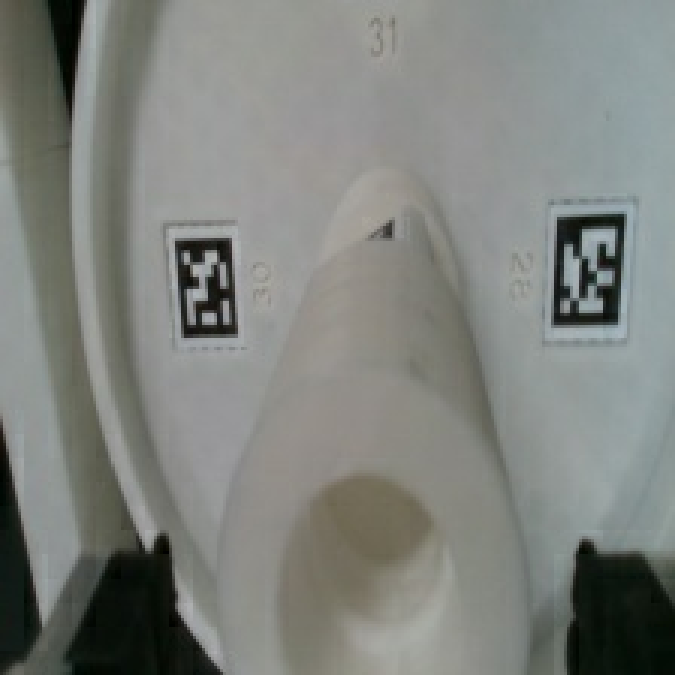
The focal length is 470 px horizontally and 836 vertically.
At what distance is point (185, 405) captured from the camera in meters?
0.18

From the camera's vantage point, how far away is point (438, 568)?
79 millimetres

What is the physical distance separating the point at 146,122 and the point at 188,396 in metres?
0.06

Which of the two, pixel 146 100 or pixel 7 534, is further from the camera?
pixel 7 534

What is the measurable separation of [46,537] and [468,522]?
0.516 feet

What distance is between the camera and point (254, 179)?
159mm

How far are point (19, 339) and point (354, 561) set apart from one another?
12.6 cm

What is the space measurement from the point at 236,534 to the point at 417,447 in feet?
0.08

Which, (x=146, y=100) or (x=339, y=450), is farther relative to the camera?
(x=146, y=100)

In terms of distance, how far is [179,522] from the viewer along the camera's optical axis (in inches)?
7.29

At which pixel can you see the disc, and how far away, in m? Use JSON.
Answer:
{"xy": [302, 122], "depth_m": 0.154}

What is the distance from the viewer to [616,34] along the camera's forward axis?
0.14 m

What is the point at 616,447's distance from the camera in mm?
164

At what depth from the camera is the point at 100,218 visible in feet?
0.53

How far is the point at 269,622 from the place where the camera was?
68 mm

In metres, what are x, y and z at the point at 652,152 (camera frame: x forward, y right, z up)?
(0.145, 0.094, 0.031)

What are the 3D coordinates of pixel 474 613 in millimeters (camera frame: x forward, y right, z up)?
(64, 18, -21)

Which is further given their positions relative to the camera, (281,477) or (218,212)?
(218,212)

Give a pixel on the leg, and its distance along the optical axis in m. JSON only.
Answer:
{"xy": [378, 453], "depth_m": 0.061}
